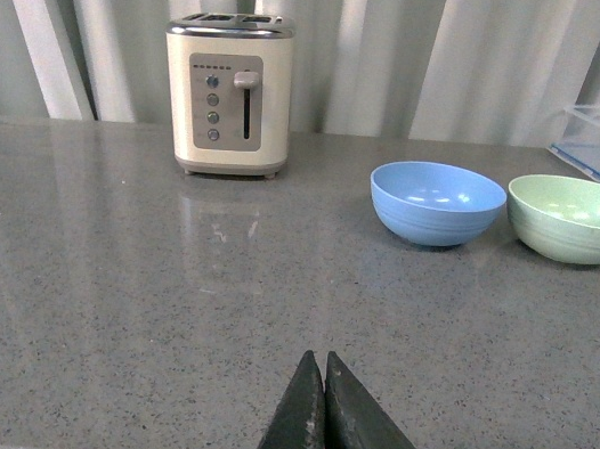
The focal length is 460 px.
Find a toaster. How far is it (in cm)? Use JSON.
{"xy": [229, 60], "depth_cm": 50.3}
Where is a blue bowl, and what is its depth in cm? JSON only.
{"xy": [468, 199], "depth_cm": 48.6}
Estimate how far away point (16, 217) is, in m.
0.492
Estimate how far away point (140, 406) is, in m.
0.275
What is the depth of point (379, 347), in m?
0.329
